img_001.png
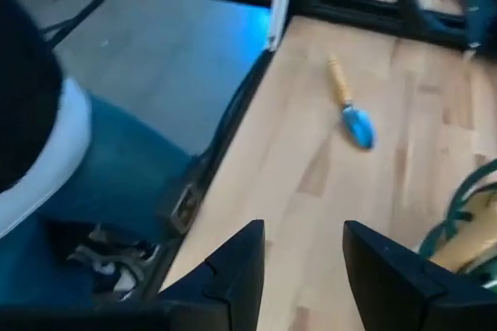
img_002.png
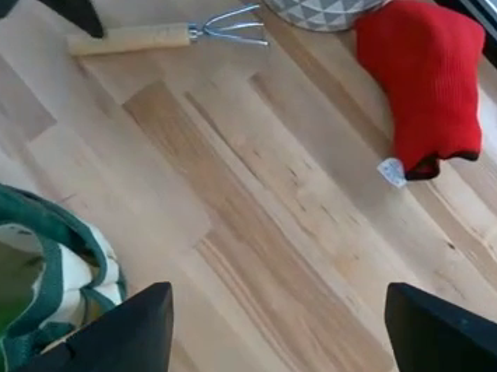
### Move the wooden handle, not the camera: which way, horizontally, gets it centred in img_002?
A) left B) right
B

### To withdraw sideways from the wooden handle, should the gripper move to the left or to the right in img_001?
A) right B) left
B

